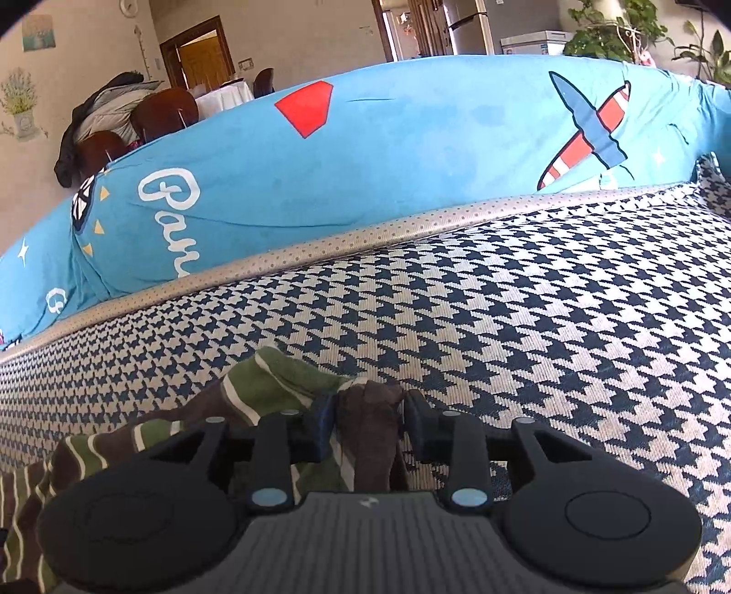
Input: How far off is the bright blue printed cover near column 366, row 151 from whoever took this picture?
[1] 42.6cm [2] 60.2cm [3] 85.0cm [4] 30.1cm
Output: [4]
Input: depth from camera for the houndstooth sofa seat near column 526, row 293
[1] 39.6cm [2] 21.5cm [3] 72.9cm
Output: [2]
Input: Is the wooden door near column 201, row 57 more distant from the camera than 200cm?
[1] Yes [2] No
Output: [1]
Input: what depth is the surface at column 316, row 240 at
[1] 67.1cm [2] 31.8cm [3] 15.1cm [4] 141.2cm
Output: [2]
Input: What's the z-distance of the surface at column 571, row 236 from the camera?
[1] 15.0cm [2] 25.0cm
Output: [2]
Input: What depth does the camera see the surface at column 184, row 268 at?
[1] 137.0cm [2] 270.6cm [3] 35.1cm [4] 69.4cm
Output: [3]
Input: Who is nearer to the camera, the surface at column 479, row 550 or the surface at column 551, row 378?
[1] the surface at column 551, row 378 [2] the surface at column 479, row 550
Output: [2]
